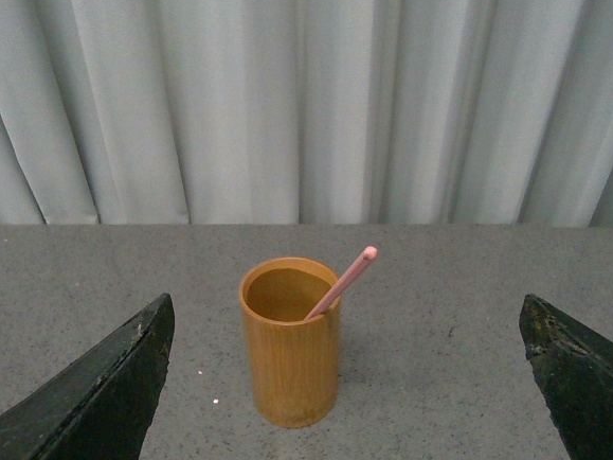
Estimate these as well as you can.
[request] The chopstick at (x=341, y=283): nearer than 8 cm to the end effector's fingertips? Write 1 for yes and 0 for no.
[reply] 0
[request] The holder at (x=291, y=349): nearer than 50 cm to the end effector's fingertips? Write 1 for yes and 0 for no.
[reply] 1
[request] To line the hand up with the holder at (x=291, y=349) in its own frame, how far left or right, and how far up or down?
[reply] left: 1.8 cm and down: 18.3 cm
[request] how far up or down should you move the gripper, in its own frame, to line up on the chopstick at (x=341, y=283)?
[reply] down: 10.9 cm
